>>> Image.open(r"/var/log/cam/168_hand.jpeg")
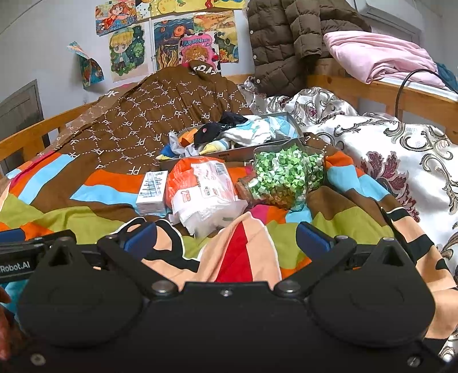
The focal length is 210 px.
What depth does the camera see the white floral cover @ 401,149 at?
approximately 32.6 centimeters
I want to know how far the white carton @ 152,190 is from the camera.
approximately 43.0 centimeters
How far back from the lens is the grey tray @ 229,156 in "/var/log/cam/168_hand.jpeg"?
approximately 51.3 centimeters
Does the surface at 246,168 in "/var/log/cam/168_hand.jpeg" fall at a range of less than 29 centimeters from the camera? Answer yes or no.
no
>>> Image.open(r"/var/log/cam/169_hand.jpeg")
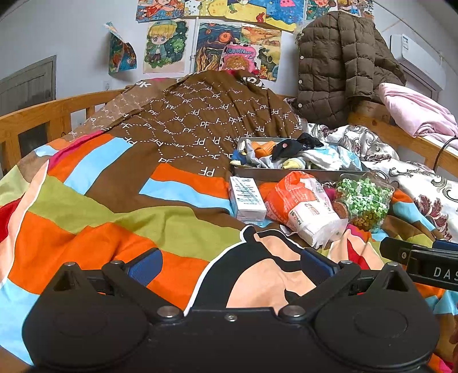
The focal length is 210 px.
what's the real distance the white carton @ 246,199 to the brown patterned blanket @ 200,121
approximately 41.3 centimeters
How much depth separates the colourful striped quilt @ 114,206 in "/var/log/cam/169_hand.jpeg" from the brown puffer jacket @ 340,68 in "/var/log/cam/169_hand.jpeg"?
approximately 50.3 centimeters
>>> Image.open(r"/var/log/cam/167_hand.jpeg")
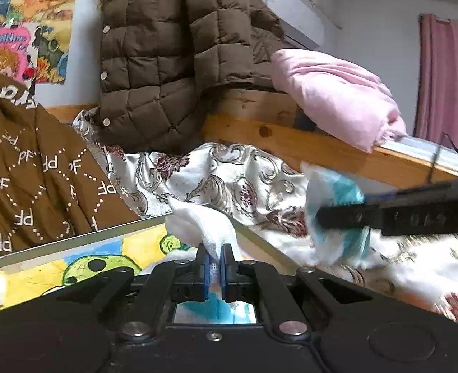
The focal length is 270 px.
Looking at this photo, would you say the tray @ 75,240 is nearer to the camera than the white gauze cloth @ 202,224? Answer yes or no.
no
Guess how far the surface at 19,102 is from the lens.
approximately 41.3 centimeters
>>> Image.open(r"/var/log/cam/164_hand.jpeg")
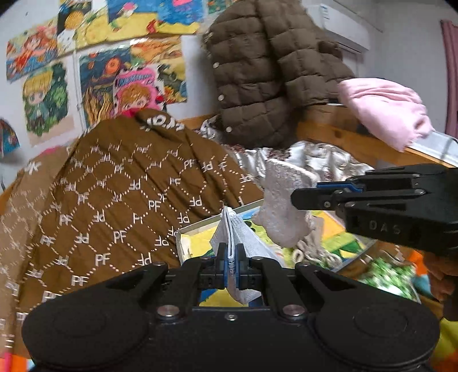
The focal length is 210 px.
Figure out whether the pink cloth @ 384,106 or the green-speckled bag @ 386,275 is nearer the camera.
the green-speckled bag
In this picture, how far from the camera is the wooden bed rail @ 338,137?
approximately 60.1 centimeters
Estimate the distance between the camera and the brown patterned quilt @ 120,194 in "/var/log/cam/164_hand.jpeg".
approximately 47.1 centimeters
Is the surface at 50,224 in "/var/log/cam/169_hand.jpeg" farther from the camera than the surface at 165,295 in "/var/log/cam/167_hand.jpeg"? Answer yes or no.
yes
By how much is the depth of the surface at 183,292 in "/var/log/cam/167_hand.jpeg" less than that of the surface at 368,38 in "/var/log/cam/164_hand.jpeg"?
121.4 centimeters
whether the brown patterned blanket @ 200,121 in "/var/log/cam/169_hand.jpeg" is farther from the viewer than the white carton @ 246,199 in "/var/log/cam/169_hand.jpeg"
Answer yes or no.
yes
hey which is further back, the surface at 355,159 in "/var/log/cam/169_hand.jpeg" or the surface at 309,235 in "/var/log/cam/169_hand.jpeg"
the surface at 355,159 in "/var/log/cam/169_hand.jpeg"
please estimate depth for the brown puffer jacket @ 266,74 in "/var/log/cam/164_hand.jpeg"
approximately 67.3 centimeters
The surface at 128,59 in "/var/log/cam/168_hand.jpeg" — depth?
approximately 108.2 centimeters
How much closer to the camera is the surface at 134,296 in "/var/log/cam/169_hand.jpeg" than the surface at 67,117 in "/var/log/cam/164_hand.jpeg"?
64.5 centimeters
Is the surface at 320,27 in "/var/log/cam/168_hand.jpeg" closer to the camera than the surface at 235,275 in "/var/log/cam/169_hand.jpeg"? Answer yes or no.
no
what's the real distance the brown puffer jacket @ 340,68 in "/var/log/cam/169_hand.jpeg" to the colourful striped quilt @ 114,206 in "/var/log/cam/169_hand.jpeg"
approximately 105.4 centimeters
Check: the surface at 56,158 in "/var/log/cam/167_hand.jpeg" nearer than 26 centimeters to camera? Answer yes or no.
no
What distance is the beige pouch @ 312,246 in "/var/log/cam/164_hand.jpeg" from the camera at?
approximately 36.3 centimeters
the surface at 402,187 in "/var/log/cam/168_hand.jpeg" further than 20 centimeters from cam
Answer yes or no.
yes
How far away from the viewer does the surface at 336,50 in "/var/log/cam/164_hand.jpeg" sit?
approximately 69.3 centimeters
